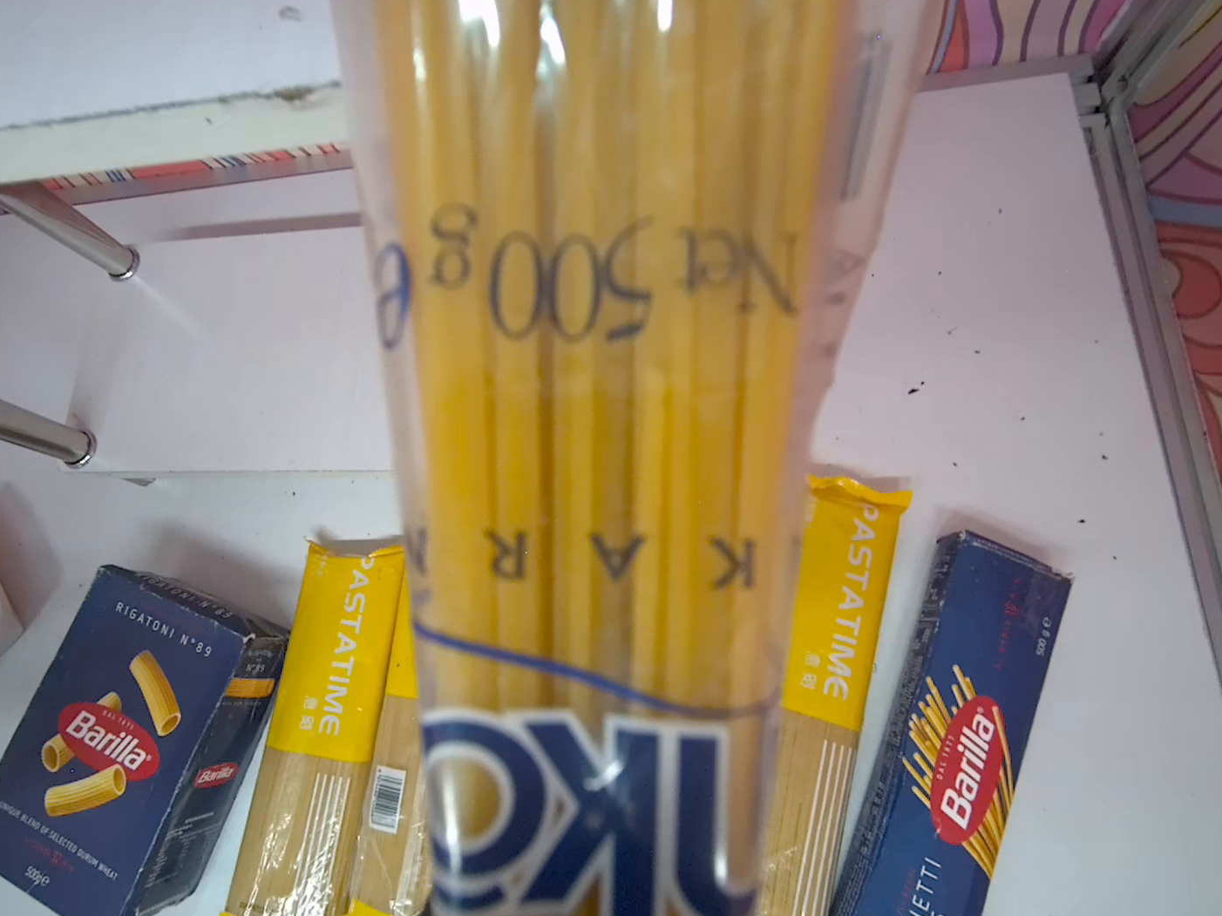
Suppose a fan blew on the yellow-ended spaghetti bag at (285, 905) from the side that faces away from the centre of the picture. Which way would it get pushed, left or right?
right
If I pad the canvas so the yellow-ended spaghetti bag at (285, 905) ends up centred, which side needs no padding, left or right?
right
